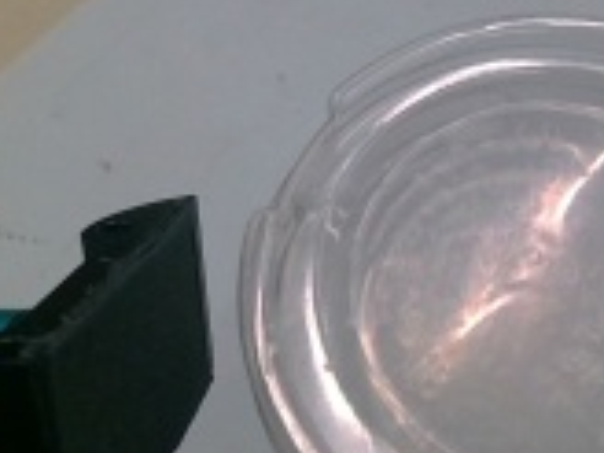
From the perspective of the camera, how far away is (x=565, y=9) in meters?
0.307

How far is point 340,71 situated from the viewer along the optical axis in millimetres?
308

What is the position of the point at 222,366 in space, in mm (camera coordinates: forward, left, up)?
(258, 24, -44)

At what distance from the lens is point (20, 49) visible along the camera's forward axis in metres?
0.338

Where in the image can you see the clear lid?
(572,318)

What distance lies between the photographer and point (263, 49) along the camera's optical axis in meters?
0.318

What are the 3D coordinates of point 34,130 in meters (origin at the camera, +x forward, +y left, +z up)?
(0.314, 0.096, 0.035)

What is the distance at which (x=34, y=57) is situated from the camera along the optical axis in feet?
1.089

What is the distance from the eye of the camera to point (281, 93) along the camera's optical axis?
1.006 ft

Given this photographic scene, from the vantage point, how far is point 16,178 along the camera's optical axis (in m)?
0.305

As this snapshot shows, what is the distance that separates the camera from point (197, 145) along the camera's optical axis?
301 mm

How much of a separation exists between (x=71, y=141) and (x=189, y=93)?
46 millimetres
